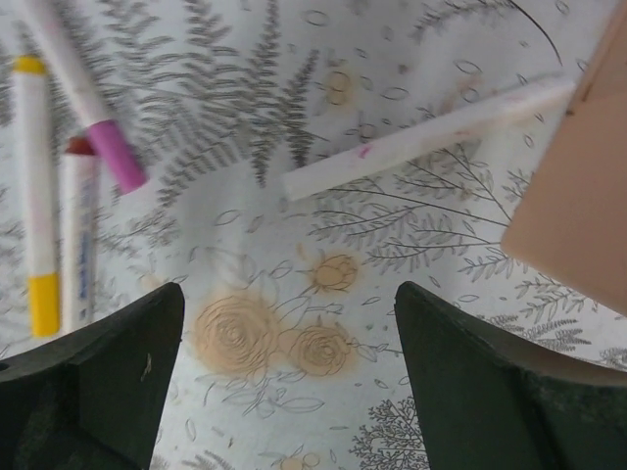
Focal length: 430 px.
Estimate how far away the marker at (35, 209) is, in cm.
18.8
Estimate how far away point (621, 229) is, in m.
0.127
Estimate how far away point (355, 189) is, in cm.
18.8
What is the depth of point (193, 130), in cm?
18.4
